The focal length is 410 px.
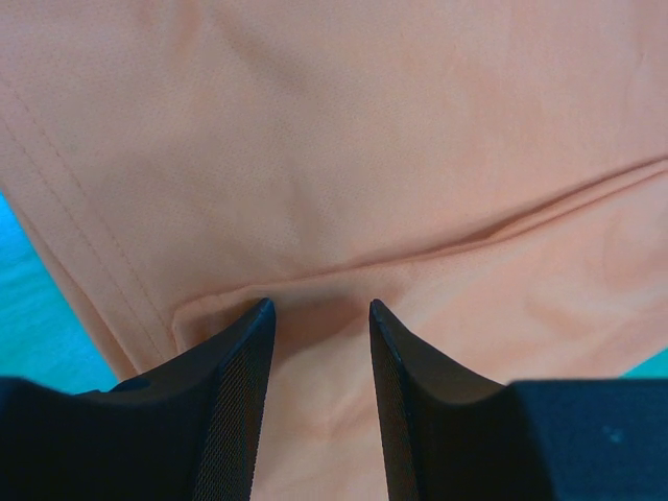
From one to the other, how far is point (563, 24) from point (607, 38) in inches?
1.07

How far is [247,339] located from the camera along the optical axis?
0.10 meters

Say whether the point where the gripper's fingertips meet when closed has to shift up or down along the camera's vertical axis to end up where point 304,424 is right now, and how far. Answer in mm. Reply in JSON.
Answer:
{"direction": "down", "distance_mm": 56}

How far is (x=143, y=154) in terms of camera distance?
0.12 meters

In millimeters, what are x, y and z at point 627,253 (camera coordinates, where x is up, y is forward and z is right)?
(1, 226, 163)

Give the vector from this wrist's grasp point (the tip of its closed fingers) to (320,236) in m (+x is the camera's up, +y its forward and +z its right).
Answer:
(0.026, 0.008, 0.000)

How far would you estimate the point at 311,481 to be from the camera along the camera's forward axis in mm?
198

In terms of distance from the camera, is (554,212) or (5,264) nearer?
(5,264)

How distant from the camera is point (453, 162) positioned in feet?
0.56

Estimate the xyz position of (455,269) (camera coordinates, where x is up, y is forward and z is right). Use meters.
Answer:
(-0.006, 0.179, 0.052)

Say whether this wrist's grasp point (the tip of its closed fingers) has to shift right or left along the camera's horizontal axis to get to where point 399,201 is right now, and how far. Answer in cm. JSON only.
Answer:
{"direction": "right", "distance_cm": 3.2}

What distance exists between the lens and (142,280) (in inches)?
5.39

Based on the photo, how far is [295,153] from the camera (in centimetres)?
14.3

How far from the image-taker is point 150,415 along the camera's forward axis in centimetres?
5.1

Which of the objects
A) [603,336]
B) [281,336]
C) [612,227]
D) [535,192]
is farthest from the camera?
[603,336]

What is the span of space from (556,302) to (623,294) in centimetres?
5.6

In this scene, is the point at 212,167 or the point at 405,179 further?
the point at 405,179

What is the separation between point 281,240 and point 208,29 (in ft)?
0.23

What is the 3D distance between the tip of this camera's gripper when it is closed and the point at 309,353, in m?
0.03

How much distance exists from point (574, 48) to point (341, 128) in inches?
4.36

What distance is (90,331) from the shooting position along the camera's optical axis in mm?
135

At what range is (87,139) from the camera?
11.8cm

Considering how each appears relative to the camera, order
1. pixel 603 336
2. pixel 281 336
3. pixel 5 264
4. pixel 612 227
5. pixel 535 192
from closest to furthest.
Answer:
pixel 5 264, pixel 281 336, pixel 535 192, pixel 612 227, pixel 603 336

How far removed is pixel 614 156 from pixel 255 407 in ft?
0.68

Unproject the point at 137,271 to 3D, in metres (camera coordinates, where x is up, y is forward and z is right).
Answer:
(-0.005, 0.135, -0.066)

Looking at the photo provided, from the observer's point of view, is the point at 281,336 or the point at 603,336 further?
the point at 603,336
